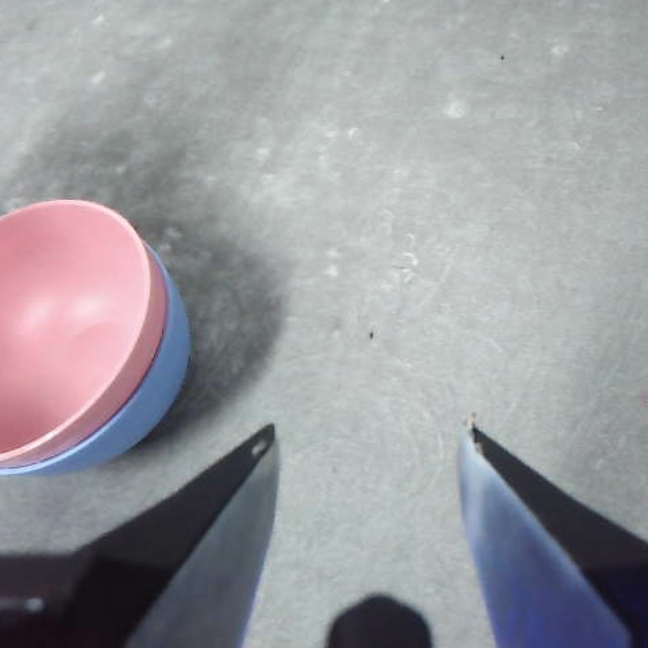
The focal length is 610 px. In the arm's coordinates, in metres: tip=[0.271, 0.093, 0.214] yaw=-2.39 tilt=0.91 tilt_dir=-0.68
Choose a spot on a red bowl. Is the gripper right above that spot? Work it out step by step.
Red bowl: at (37, 326)
Spot straight below the gripper: (432, 577)
Error right in the picture ~ -0.238 m
Error up in the picture ~ 0.144 m
Picture right, in the arm's axes = (cos(yaw), sin(yaw)) = (cos(-2.39), sin(-2.39)) = (-0.731, -0.683)
Picture up, in the arm's axes = (-sin(yaw), cos(yaw)) = (0.683, -0.731)
Move = error right * picture right + error up * picture up = -0.238 * (-0.731, -0.683) + 0.144 * (0.683, -0.731) = (0.272, 0.057) m
New position = tip + move = (0.271, 0.093) + (0.272, 0.057) = (0.543, 0.150) m
Distance to move = sqrt(0.272**2 + 0.057**2) = 0.278 m
Lined up (within 0.02 m)? 0.278 >= 0.02, so no
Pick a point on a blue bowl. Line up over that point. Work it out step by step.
Blue bowl: at (145, 397)
Spot straight below the gripper: (432, 577)
Error right in the picture ~ -0.130 m
Error up in the picture ~ 0.071 m
Picture right, in the arm's axes = (cos(yaw), sin(yaw)) = (cos(-2.39), sin(-2.39)) = (-0.731, -0.683)
Picture up, in the arm's axes = (-sin(yaw), cos(yaw)) = (0.683, -0.731)
Move = error right * picture right + error up * picture up = -0.130 * (-0.731, -0.683) + 0.071 * (0.683, -0.731) = (0.144, 0.037) m
New position = tip + move = (0.271, 0.093) + (0.144, 0.037) = (0.415, 0.130) m
Distance to move = sqrt(0.144**2 + 0.037**2) = 0.149 m
Lined up before moving (within 0.02 m)? 0.149 >= 0.02, so no
